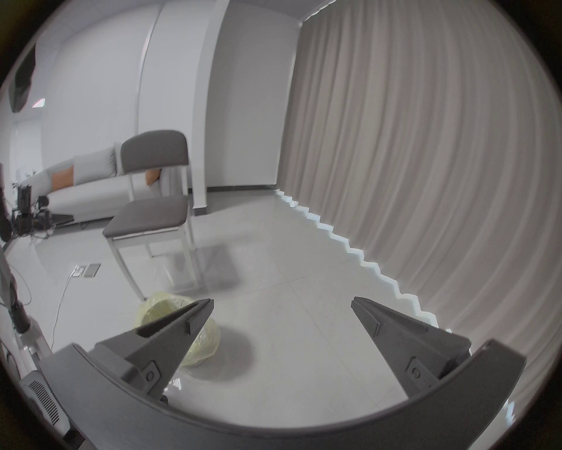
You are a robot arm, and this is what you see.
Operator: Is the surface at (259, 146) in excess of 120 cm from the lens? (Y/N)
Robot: Y
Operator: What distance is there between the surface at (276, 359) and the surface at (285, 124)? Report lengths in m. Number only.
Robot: 2.558
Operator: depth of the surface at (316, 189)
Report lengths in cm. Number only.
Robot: 161.7
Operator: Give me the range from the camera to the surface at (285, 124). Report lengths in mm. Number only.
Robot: 2010
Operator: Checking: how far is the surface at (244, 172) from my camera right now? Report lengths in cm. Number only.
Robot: 214.9
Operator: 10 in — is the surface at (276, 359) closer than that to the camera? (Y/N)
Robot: N
